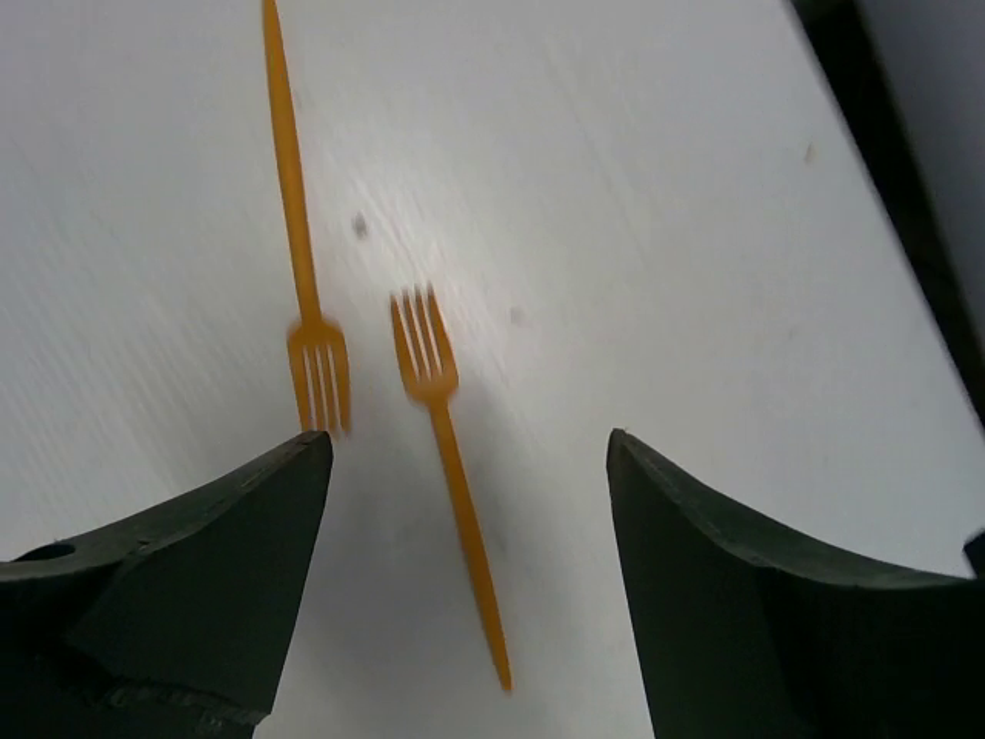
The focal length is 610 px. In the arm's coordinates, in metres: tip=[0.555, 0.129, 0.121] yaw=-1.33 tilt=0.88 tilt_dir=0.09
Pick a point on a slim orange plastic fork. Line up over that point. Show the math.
Slim orange plastic fork: at (425, 361)
Where the gripper would land: (434, 412)
Gap right in the picture: about -0.004 m
Gap up in the picture: about 0.022 m
Picture right, in the arm's axes = (cos(yaw), sin(yaw)) = (cos(-1.33), sin(-1.33)) = (0.238, -0.971)
Picture up, in the arm's axes = (-sin(yaw), cos(yaw)) = (0.971, 0.238)
Move = gap right * picture right + gap up * picture up = -0.004 * (0.238, -0.971) + 0.022 * (0.971, 0.238) = (0.020, 0.009) m
New position = tip + move = (0.555, 0.129) + (0.020, 0.009) = (0.575, 0.138) m
Length of the move = sqrt(0.020^2 + 0.009^2) = 0.022 m
Lined up to begin with (within 0.02 m)? 0.022 >= 0.02, so no
